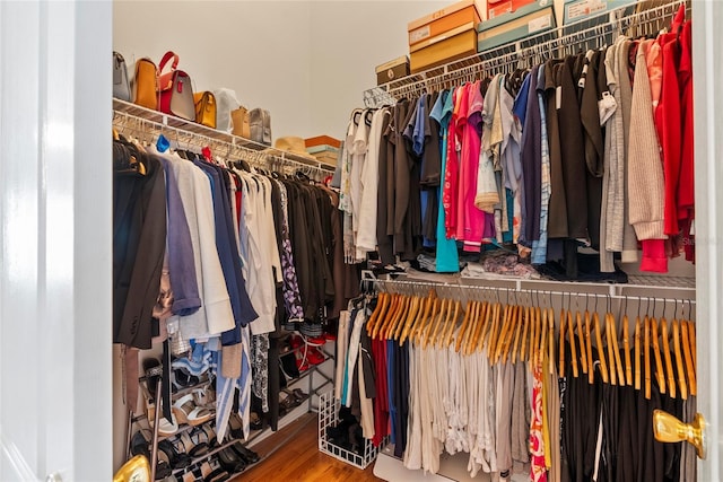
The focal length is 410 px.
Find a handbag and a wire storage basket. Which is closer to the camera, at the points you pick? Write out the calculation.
Handbag: pixel (175, 90), depth ~ 166.8 cm
Wire storage basket: pixel (334, 448), depth ~ 202.0 cm
Depths: 166.8 < 202.0
Closer: handbag
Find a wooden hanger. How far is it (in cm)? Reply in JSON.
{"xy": [647, 357], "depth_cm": 133.9}
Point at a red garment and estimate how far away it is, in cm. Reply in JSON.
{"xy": [687, 141], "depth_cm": 109.6}
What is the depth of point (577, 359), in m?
1.446
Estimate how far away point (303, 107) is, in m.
2.823
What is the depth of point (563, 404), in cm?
144.6
